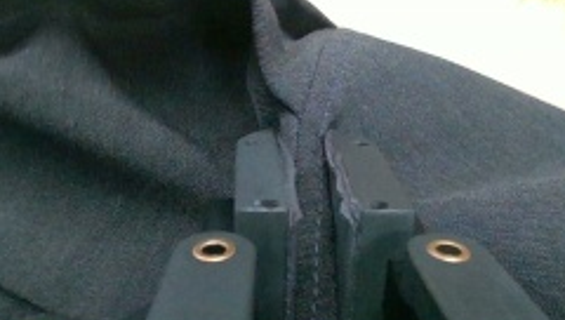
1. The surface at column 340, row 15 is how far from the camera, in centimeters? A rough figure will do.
22 cm
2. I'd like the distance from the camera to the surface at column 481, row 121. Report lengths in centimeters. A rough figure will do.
14 cm
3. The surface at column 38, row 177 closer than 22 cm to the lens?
yep
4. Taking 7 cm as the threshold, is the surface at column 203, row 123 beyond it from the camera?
yep
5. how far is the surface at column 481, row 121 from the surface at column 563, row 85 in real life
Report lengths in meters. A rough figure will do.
0.11 m
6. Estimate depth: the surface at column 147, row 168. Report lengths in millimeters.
116 mm
